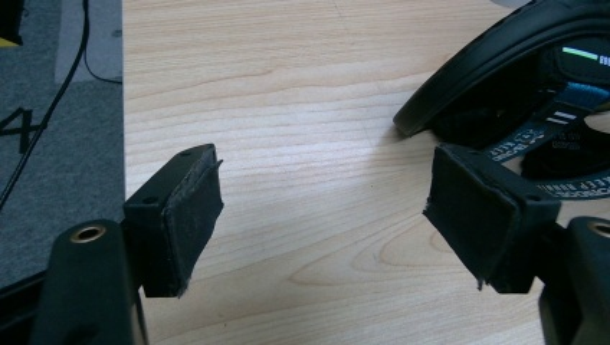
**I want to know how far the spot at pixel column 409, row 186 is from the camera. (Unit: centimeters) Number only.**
17.9

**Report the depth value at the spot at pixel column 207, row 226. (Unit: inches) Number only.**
3.8

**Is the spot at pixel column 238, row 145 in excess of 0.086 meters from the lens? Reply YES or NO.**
YES

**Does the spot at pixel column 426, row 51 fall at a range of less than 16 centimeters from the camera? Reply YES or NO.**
NO

